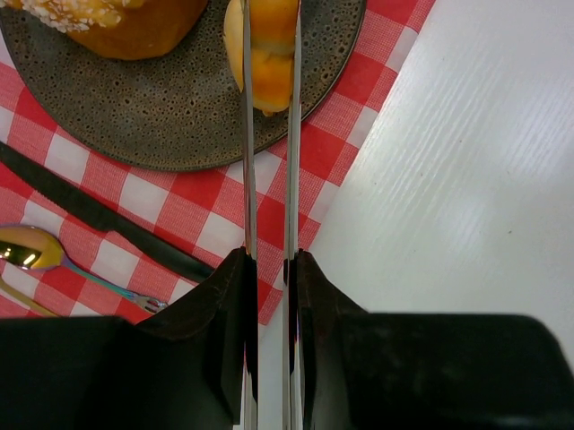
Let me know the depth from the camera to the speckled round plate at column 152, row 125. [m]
0.241 m.
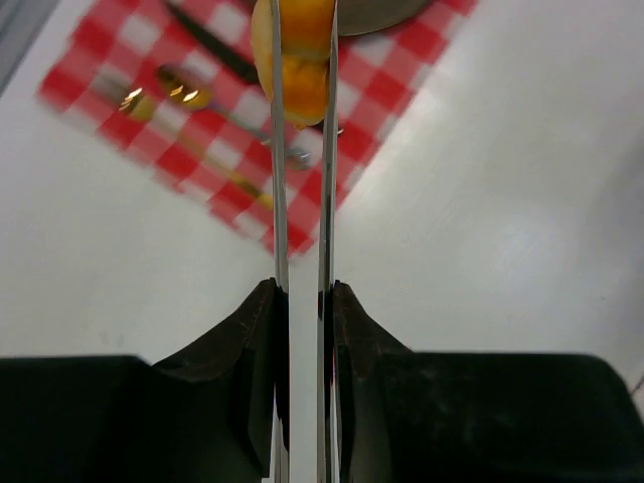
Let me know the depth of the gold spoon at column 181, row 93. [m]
0.379 m.
